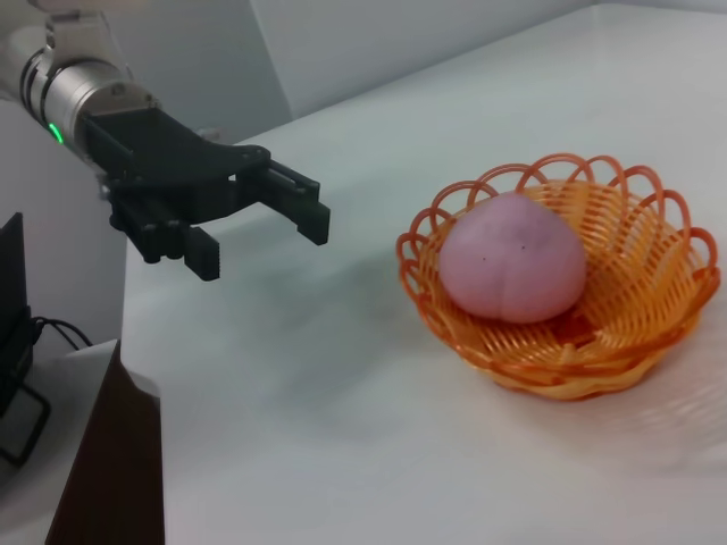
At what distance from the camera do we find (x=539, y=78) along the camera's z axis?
2.180 ft

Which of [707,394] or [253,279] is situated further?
[253,279]

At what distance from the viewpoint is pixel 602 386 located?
0.273m

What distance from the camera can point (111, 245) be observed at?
1141mm

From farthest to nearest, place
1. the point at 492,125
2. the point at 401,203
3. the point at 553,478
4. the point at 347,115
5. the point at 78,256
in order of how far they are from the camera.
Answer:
1. the point at 78,256
2. the point at 347,115
3. the point at 492,125
4. the point at 401,203
5. the point at 553,478

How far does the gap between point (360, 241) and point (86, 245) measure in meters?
0.799

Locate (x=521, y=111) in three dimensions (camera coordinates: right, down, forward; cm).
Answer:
(13.1, -14.1, 59.9)

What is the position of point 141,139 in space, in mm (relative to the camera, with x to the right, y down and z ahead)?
(-120, -71, 363)

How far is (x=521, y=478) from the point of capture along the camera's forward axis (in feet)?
0.840

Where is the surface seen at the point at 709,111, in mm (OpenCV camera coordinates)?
(234, -112, 480)

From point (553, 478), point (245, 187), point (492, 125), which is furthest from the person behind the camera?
point (492, 125)

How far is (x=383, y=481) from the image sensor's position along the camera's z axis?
27.6 centimetres

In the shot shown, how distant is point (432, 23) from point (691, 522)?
2.314ft

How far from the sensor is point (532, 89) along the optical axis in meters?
0.643

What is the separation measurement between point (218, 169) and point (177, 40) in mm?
793

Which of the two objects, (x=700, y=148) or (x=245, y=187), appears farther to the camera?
(x=700, y=148)

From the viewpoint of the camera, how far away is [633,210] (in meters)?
0.335

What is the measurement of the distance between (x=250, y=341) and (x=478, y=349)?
0.150 meters

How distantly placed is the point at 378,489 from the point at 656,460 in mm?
103

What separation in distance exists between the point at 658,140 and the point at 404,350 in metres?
0.248

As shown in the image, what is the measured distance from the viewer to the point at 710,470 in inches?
9.23

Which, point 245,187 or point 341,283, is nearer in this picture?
point 245,187

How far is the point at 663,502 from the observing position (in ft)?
0.754
